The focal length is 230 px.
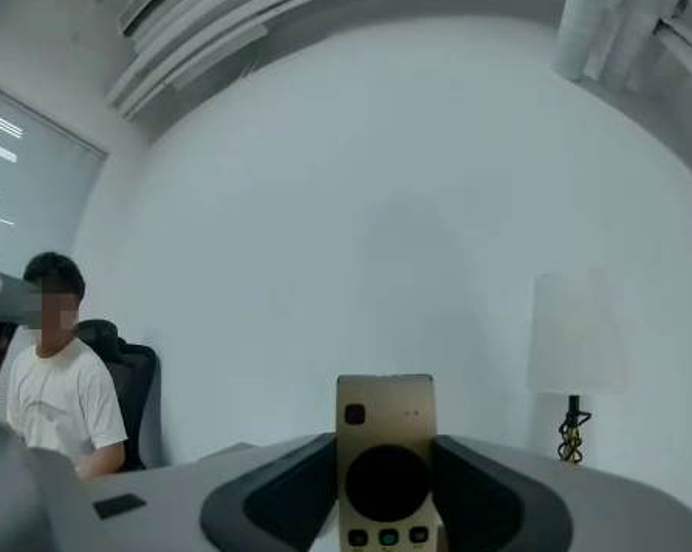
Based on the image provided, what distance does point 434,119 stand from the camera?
0.591 metres

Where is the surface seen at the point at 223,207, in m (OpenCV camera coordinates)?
(-0.428, -0.243, 0.797)

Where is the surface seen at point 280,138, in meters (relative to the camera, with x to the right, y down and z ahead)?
(-0.240, -0.491, 0.798)

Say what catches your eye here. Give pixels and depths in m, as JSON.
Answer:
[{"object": "cream-gold remote control", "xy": [386, 511], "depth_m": 0.068}]

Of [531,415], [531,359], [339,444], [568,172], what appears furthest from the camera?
[568,172]

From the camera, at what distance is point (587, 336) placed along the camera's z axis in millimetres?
195

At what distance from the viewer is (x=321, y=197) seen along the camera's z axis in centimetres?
63.9

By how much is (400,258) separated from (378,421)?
1.446 ft

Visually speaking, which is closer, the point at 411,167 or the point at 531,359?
the point at 531,359

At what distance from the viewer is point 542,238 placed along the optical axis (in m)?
0.396

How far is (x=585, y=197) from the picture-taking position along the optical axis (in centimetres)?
37.7

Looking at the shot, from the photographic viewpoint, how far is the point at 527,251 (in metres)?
0.402

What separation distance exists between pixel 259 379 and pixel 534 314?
613 millimetres

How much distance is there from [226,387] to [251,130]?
3.109 feet

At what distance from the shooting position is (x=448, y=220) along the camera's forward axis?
0.489 m

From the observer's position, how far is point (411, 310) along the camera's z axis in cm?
46.1

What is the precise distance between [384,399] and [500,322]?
0.409 metres
